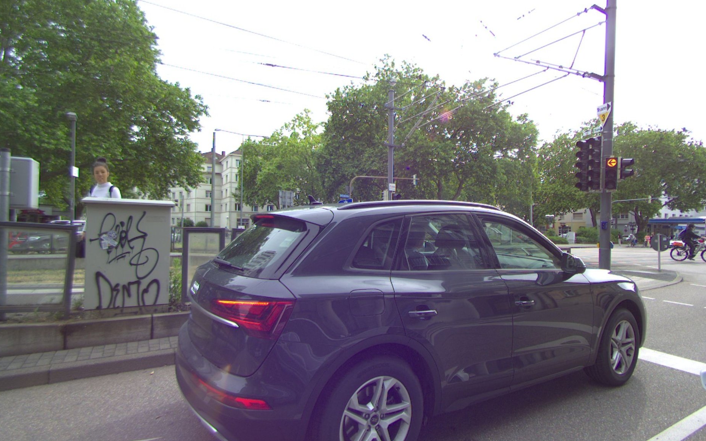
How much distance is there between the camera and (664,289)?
28.1 feet

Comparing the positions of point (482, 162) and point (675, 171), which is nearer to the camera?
point (482, 162)

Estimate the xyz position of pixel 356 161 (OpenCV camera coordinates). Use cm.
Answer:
(45, -689, 4543)

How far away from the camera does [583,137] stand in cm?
996

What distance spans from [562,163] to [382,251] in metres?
81.8

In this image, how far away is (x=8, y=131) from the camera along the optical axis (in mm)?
23112

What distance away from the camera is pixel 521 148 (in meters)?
40.5

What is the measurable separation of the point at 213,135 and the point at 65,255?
29.8 metres

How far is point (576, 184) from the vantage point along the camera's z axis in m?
10.2

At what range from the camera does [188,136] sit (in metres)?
32.3

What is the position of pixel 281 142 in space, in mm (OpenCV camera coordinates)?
(-10208, -10809, 53870)

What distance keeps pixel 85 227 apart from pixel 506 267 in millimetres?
4142

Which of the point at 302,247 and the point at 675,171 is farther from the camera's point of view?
the point at 675,171

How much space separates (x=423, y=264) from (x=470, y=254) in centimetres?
71

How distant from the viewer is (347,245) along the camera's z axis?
87.1 inches

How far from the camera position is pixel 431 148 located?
115 ft

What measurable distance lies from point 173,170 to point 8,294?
2988 cm

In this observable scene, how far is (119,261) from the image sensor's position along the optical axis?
4107mm

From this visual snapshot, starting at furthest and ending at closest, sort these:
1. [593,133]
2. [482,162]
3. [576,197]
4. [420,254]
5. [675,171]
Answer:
[576,197]
[675,171]
[482,162]
[593,133]
[420,254]

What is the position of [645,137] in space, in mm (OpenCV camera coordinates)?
(46121, -12562, 58499)

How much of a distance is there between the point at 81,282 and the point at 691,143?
269 ft

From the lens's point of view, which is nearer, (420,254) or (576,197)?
(420,254)

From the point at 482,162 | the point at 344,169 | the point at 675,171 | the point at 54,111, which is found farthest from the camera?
the point at 675,171
